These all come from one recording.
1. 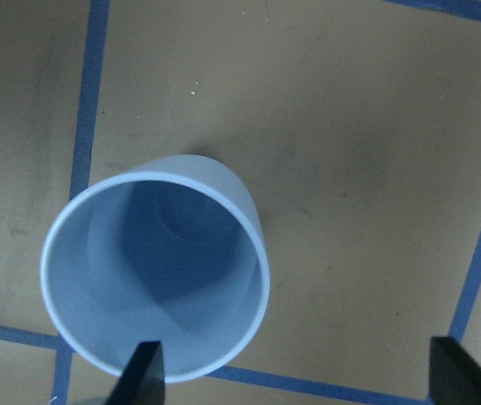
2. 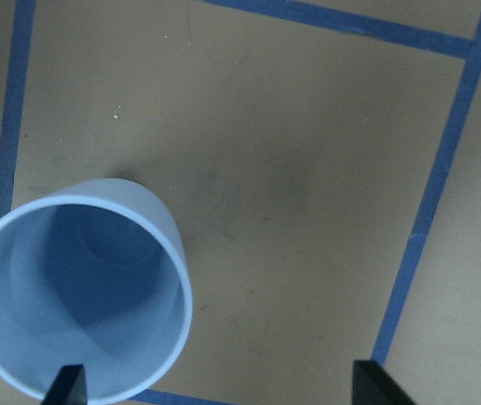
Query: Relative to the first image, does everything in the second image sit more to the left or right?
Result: Left
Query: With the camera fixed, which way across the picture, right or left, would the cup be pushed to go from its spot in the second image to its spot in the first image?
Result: Right
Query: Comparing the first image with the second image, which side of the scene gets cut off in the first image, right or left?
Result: Right
